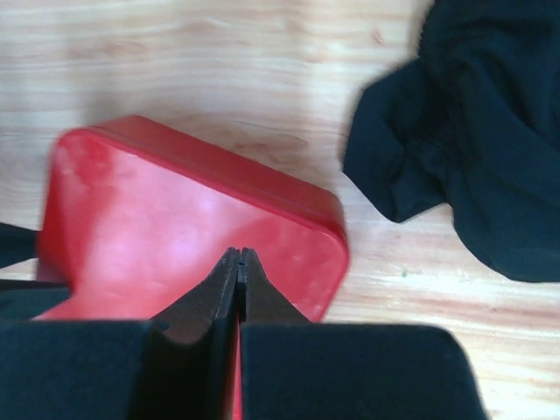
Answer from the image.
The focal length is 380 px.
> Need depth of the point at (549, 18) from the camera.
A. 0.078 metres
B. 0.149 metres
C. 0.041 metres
B
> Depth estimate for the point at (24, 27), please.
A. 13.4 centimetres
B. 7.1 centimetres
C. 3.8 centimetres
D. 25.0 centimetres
D
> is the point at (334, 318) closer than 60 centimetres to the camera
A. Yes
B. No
A
